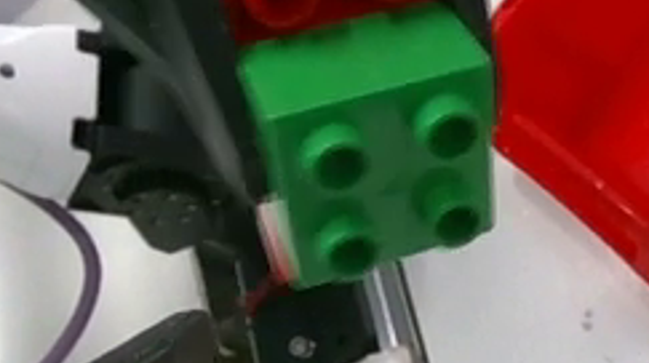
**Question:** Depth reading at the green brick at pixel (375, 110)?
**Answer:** 0.140 m

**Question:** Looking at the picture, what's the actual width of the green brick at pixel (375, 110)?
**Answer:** 0.032 m

